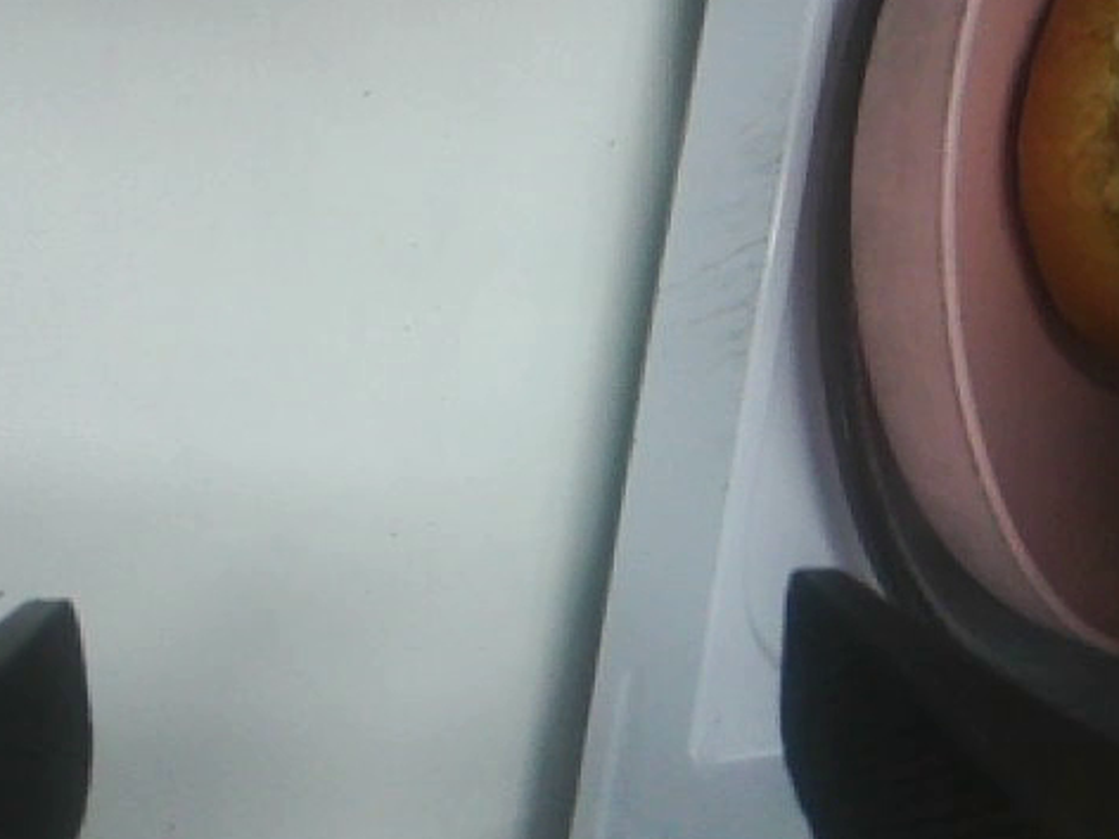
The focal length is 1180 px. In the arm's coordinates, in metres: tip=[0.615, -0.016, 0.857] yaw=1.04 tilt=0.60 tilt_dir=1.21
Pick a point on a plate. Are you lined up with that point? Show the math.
Plate: at (921, 306)
Spot straight below the gripper: (63, 396)
Offset right in the picture ≈ 0.140 m
Offset up in the picture ≈ 0.012 m
Picture right, in the arm's axes = (cos(yaw), sin(yaw)) = (cos(1.04), sin(1.04)) = (0.506, 0.862)
Picture up, in the arm's axes = (-sin(yaw), cos(yaw)) = (-0.862, 0.506)
Move = offset right × picture right + offset up × picture up = 0.140 × (0.506, 0.862) + 0.012 × (-0.862, 0.506) = (0.060, 0.127) m
Target = tip + move = (0.615, -0.016) + (0.060, 0.127) = (0.675, 0.111) m
Distance to move = √(0.060² + 0.127²) = 0.140 m
Lined up (within 0.02 m)? 0.140 ≥ 0.02, so no
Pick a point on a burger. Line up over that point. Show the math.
Burger: at (1115, 141)
Spot straight below the gripper: (63, 396)
Offset right in the picture ≈ 0.205 m
Offset up in the picture ≈ 0.039 m
Picture right, in the arm's axes = (cos(yaw), sin(yaw)) = (cos(1.04), sin(1.04)) = (0.506, 0.862)
Picture up, in the arm's axes = (-sin(yaw), cos(yaw)) = (-0.862, 0.506)
Move = offset right × picture right + offset up × picture up = 0.205 × (0.506, 0.862) + 0.039 × (-0.862, 0.506) = (0.070, 0.196) m
Target = tip + move = (0.615, -0.016) + (0.070, 0.196) = (0.685, 0.180) m
Distance to move = √(0.070² + 0.196²) = 0.208 m
Lined up already (within 0.02 m)? 0.208 ≥ 0.02, so no
